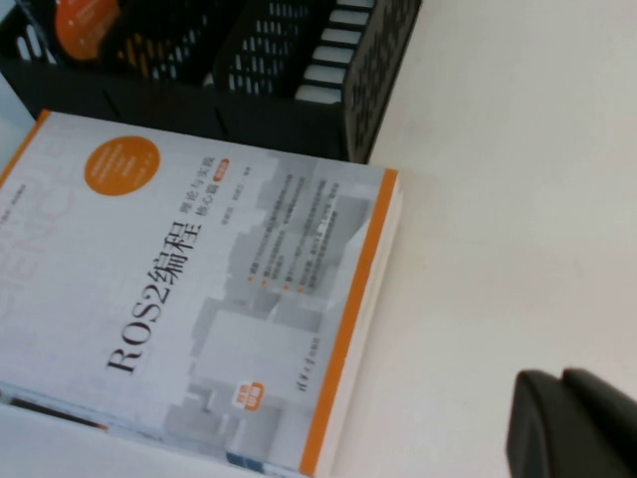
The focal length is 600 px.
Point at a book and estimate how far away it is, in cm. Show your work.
Pixel: (191, 279)
Edge pixels: (157, 444), (209, 140)
Apparent size = sqrt((209 - 157)^2 + (444 - 140)^2) = 308 px
Real size ≈ 19.7 cm
Depth = focal length * real size / apparent size = 600 * 19.7 / 308 = 38.4 cm
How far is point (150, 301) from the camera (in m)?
0.353
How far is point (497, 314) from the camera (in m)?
0.373
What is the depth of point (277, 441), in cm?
30.5
